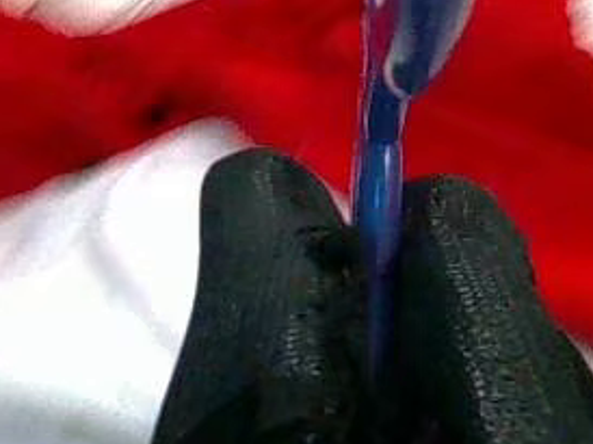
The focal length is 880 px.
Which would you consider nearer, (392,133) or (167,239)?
(392,133)

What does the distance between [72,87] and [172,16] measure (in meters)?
0.073

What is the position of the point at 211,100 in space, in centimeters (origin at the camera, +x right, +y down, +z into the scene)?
(-3.5, -5.0, 35.7)

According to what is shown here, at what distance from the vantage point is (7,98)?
34.7cm

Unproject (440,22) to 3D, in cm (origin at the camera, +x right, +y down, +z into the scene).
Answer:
(1.1, -1.5, 6.5)

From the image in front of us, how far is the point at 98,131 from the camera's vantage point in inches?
14.03

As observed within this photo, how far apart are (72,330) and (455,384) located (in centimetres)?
27.0

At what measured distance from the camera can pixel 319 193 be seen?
0.085m

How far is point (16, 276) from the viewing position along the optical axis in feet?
1.082

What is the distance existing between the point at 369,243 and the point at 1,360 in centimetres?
26.1

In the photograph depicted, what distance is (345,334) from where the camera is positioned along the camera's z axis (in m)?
0.068

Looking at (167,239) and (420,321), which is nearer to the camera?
(420,321)

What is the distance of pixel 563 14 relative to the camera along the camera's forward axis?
0.346 meters

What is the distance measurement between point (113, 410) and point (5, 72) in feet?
0.470

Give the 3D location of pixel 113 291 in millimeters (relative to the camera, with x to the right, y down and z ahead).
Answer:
(-67, 25, 325)

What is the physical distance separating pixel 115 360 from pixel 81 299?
0.090 ft

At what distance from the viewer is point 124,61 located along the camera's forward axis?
1.224 ft

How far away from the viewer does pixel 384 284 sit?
0.078 meters

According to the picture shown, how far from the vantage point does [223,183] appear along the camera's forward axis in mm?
85
